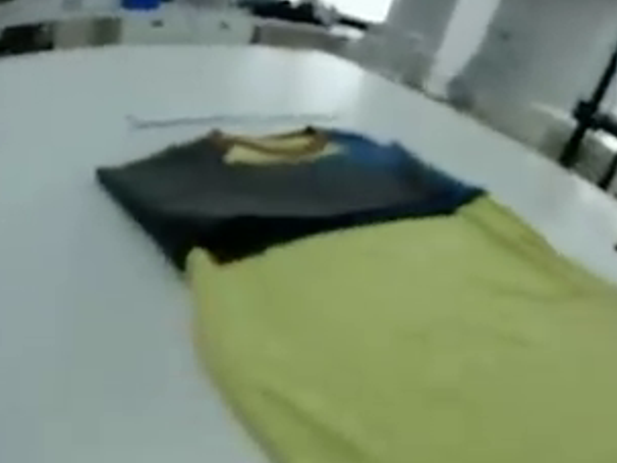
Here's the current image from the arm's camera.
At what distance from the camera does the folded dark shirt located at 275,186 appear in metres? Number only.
0.351

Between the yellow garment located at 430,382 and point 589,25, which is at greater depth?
point 589,25

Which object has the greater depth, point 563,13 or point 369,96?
point 563,13

